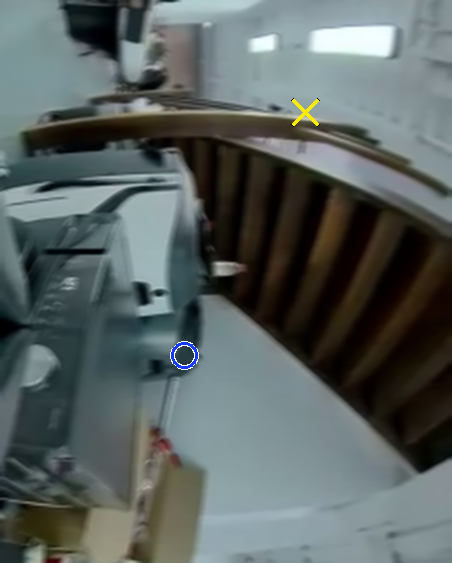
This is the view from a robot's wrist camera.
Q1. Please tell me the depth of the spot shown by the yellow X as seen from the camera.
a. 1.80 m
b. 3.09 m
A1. b

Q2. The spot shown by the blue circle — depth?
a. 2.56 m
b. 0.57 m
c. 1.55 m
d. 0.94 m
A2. c

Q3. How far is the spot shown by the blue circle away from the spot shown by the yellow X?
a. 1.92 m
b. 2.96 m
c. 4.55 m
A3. b

